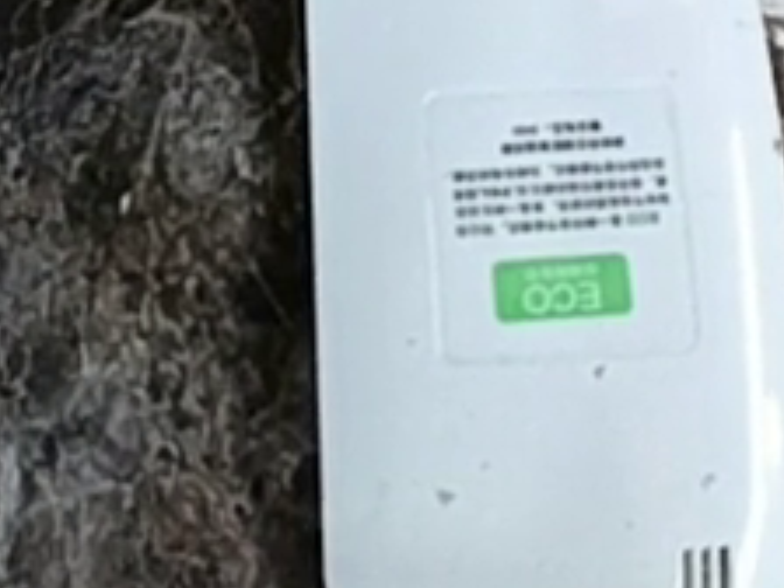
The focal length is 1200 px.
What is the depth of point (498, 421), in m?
0.12
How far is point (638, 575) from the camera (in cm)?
12.0
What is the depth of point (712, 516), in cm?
12.0
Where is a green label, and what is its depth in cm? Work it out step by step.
Location: (537, 292)
Edges: (494, 294), (627, 285)
Span in the image = √((627 - 494)² + (294 - 285)²) = 133 px
Actual span ≈ 1.5 cm
Distance from the camera = focal length × actual span / span in the image = 1200 × 1.5 / 133 = 13.5 cm
